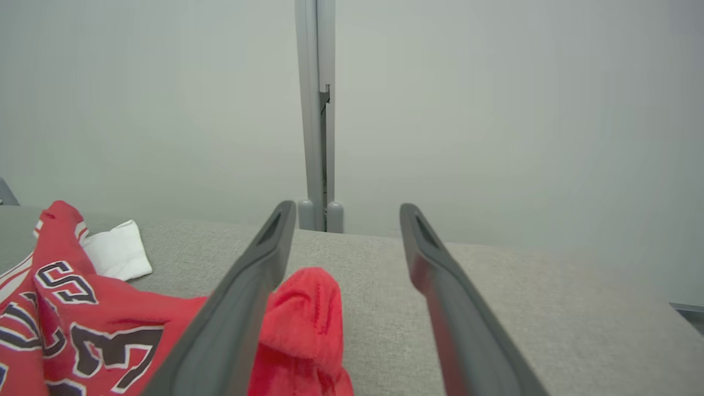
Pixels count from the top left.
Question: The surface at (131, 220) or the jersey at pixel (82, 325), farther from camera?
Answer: Farther: the surface at (131, 220)

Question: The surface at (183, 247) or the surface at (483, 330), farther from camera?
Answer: Farther: the surface at (183, 247)

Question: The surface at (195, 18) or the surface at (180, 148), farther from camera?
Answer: Farther: the surface at (180, 148)

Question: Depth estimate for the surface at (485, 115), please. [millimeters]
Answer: Maybe 484 mm.

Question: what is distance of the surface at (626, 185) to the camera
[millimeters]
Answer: Depth: 495 mm.

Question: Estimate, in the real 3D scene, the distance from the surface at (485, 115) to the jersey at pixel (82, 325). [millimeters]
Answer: ~573 mm

